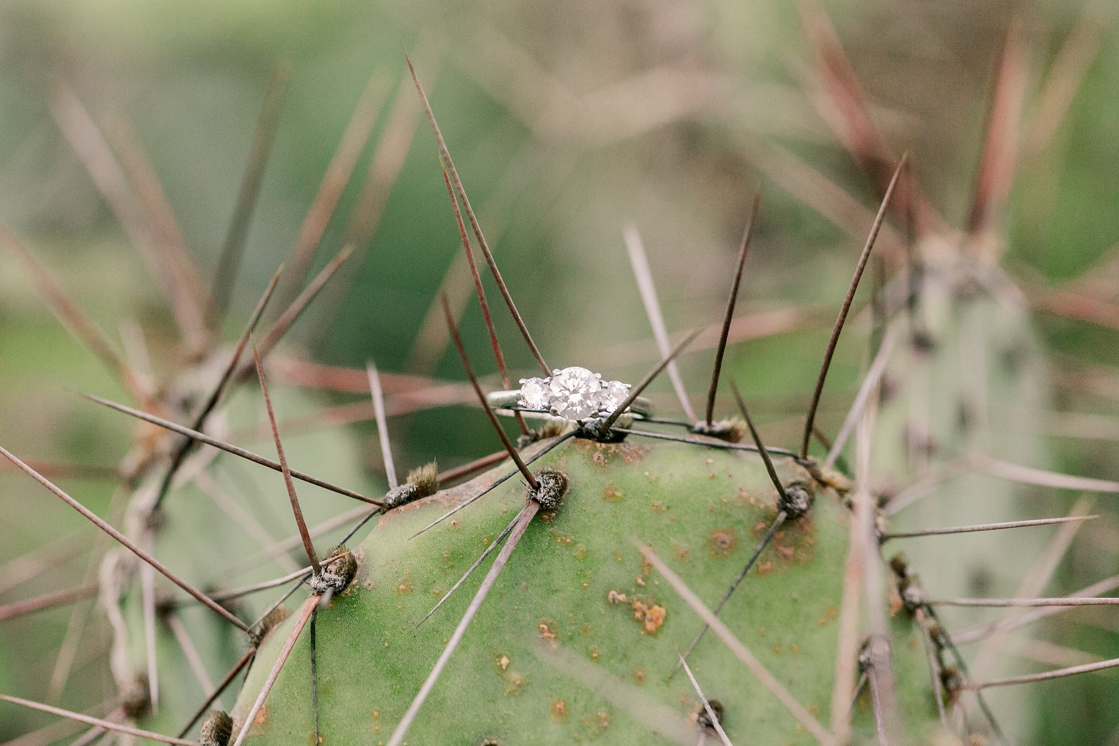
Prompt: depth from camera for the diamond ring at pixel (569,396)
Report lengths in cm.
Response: 11.3 cm.

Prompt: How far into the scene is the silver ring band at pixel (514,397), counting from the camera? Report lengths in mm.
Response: 116 mm.

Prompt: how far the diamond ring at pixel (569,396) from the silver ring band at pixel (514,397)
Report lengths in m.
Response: 0.007 m.

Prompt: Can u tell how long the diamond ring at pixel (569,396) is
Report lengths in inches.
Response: 0.7 in.

